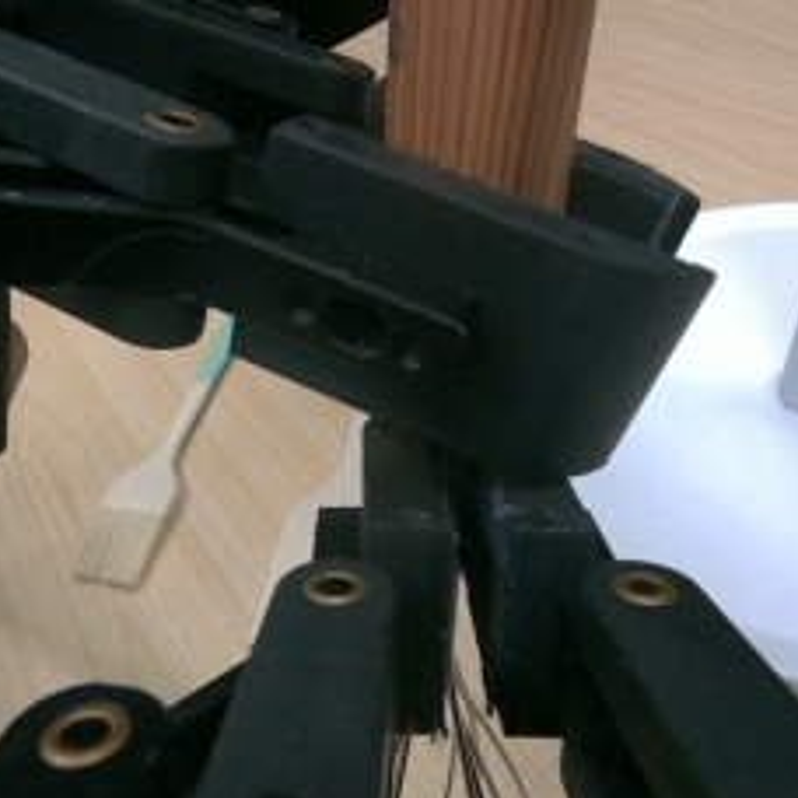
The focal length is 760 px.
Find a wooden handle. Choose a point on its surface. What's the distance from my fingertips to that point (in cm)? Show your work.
Where the fingertips would meet: pixel (436, 463), depth ≈ 11.2 cm
Wooden handle: pixel (488, 57), depth ≈ 7.4 cm
Forward = object depth - fingertip depth = 7.4 - 11.2 = -3.8 cm
Right of the fingertips ≈ 0.2 cm
Down from the fingertips ≈ -4.2 cm
Distance = √(forward² + right² + down²) = √((-3.8)² + 0.2² + (-4.2)²) = 5.7 cm
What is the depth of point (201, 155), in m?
0.080
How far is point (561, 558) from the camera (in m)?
0.074
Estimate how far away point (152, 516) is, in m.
0.296
